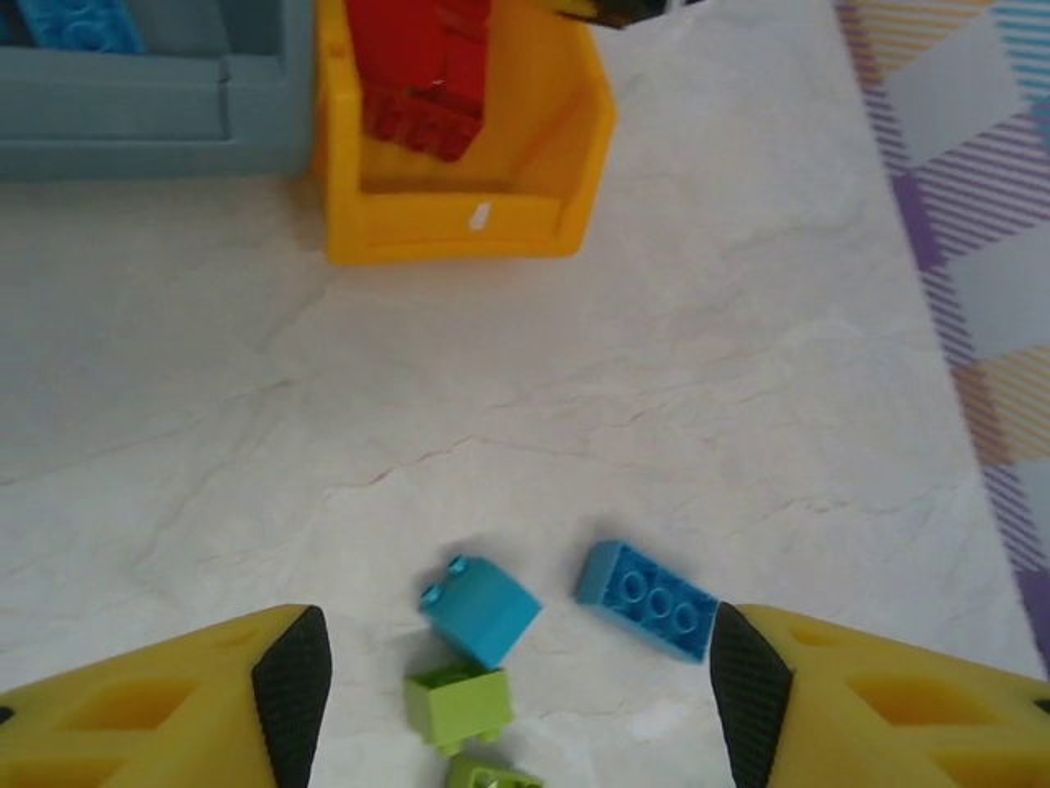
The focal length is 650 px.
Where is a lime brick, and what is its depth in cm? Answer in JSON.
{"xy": [458, 708], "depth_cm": 23.0}
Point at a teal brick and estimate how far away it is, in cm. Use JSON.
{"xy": [481, 604], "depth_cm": 24.9}
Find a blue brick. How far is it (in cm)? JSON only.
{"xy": [645, 598], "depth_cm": 28.8}
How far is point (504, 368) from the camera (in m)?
0.309
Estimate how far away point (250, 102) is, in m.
0.222
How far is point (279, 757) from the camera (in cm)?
7.6
